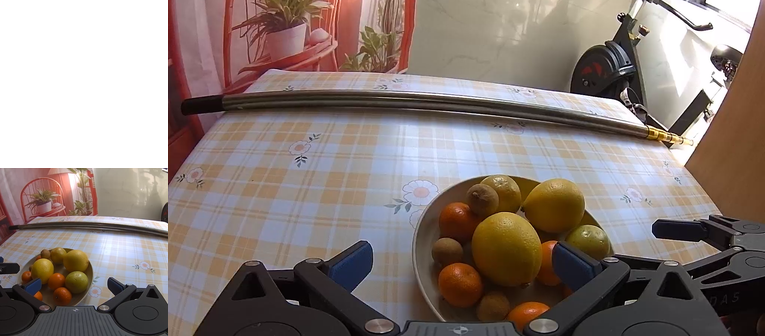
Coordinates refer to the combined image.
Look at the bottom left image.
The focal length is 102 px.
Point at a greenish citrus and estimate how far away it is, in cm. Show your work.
Pixel: (76, 280)
Endpoints: (68, 274), (85, 290)
Apparent size = sqrt((85 - 68)^2 + (290 - 274)^2) = 23 px
Actual size: about 4.6 cm
Depth = focal length * actual size / apparent size = 102 * 4.6 / 23 = 20.4 cm
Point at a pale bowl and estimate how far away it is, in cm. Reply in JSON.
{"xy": [90, 268], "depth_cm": 22.5}
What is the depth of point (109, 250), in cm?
29.9
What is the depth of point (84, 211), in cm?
111.3
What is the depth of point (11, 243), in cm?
46.2
